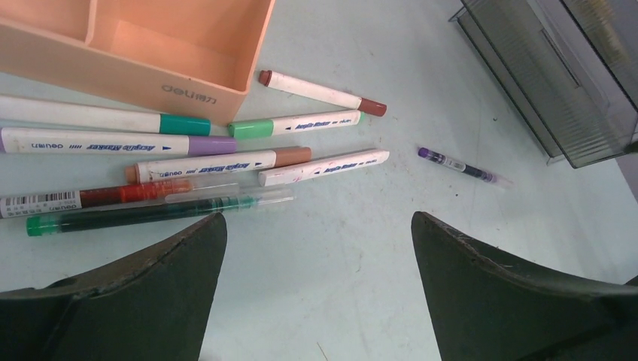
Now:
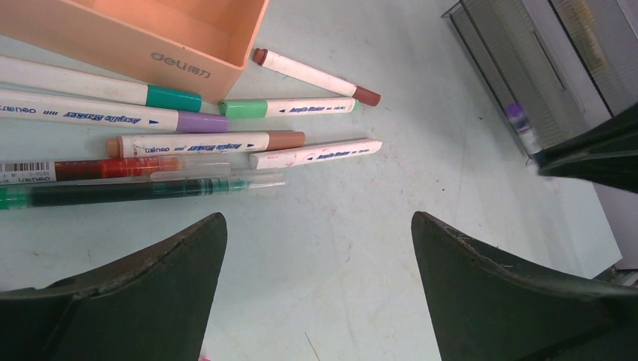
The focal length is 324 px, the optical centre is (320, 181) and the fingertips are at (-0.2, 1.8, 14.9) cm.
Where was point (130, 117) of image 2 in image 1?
[145, 145]
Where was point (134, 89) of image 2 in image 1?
[148, 119]
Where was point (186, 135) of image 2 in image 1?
[197, 158]
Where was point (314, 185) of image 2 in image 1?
[322, 198]
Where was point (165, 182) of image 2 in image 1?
[178, 203]
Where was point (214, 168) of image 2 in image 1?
[224, 188]
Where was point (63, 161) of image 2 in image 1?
[87, 189]
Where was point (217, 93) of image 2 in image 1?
[225, 116]
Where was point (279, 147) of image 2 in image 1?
[286, 163]
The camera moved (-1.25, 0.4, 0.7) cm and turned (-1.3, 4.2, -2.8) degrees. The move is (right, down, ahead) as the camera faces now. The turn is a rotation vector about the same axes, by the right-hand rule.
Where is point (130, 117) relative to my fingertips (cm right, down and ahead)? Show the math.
Same point in image 1: (145, 145)
Lens distortion: small
Corrected for the turn = (145, 145) rotated by (1.3, -4.2, 2.8) degrees = (115, 126)
Disparity in x = 115 - 130 = -15 px
Pixels from centre = 115 - 320 = -205 px
Depth = (focal length * move right - pixels from centre * move ahead) / disparity = (324 * (-1.25) - (-205) * 0.7) / (-15) = (-405 - (-143.5)) / (-15) = -261.5 / (-15) = 17.4 cm
Right of the camera = (x - centre x) * depth / focal length = (130 - 320) * 17.4 / 324 = -10.2 cm
Down from the camera = (y - centre y) * depth / focal length = (117 - 181) * 17.4 / 324 = -3.4 cm
From the fingertips = (right, down, depth) - fingertips = (-10.2, -3.4, 17.4) - (-0.2, 1.8, 14.9) = (-10.0, -5.2, 2.5) cm
If I closed now, would that point be between the fingertips? no
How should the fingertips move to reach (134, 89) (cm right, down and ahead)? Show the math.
Same point in image 1: (148, 119)
Lens distortion: small
Corrected for the turn = (148, 119) rotated by (1.3, -4.2, 2.8) degrees = (119, 99)
Disparity in x = 119 - 134 = -15 px
Pixels from centre = 119 - 320 = -201 px
Depth = (focal length * move right - pixels from centre * move ahead) / disparity = (324 * (-1.25) - (-201) * 0.7) / (-15) = (-405 - (-140.7)) / (-15) = -264.3 / (-15) = 17.6 cm
Right of the camera = (x - centre x) * depth / focal length = (134 - 320) * 17.6 / 324 = -10.1 cm
Down from the camera = (y - centre y) * depth / focal length = (89 - 181) * 17.6 / 324 = -5.0 cm
From the fingertips = (right, down, depth) - fingertips = (-10.1, -5.0, 17.6) - (-0.2, 1.8, 14.9) = (-9.9, -6.8, 2.7) cm
If I closed now, would that point be between the fingertips? no
